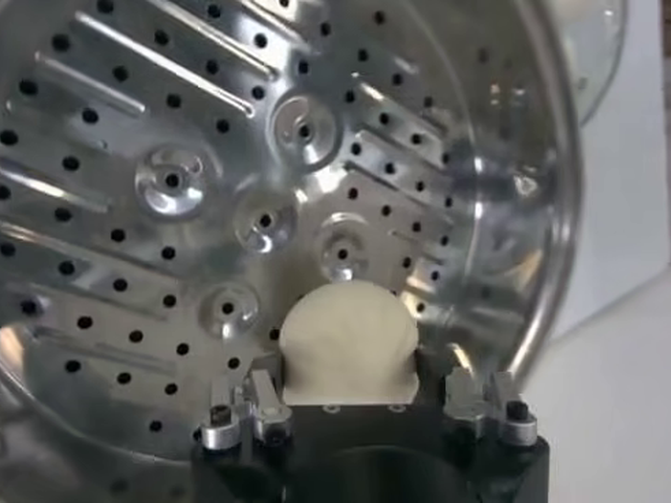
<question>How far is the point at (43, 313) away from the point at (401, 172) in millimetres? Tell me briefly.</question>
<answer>Roughly 203 mm.</answer>
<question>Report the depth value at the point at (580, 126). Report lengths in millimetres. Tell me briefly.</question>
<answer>Maybe 231 mm.</answer>
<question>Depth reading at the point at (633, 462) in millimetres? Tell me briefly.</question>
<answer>Close to 413 mm.</answer>
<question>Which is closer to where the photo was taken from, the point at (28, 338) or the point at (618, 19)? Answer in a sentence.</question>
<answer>It looks like the point at (28, 338) is nearer.</answer>
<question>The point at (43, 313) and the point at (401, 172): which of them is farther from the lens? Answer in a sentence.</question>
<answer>The point at (401, 172) is more distant.</answer>
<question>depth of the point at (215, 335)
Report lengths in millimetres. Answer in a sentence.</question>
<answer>The point at (215, 335) sits about 244 mm away.</answer>
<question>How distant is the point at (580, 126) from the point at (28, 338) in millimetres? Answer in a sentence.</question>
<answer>That's roughly 291 mm.</answer>
